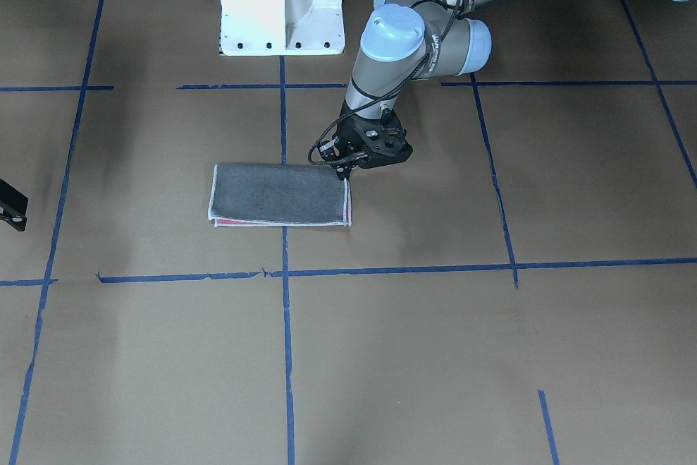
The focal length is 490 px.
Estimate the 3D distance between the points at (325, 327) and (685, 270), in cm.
65.2
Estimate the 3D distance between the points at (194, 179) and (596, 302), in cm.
74.4
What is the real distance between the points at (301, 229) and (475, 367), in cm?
36.7
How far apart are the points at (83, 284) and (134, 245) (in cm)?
10.1
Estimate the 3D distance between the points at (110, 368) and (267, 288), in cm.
27.2
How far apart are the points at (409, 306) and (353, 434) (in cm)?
22.0
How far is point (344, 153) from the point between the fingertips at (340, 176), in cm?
8.5
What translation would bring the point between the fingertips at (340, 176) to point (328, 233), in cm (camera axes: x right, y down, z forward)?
-2.4, 10.6, -3.7
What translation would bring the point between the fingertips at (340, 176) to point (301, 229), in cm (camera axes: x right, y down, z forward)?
-7.1, 9.9, -3.6
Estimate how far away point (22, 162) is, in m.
0.90
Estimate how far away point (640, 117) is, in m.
1.01
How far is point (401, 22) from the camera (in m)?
0.62
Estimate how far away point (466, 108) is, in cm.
99.4
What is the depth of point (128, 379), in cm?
75.3
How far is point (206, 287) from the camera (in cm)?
81.6
